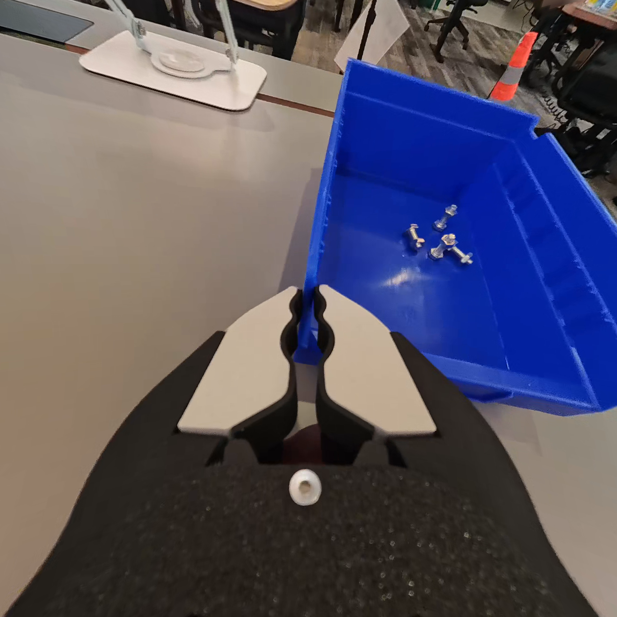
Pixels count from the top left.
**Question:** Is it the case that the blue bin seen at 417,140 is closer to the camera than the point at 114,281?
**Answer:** no

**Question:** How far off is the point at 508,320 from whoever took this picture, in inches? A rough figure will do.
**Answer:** 9 inches

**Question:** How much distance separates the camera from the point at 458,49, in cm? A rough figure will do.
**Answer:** 352 centimetres

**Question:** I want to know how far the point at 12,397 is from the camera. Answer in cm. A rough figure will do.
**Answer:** 16 centimetres

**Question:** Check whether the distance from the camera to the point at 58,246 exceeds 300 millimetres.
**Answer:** no

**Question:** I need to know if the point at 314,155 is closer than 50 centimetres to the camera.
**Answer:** yes

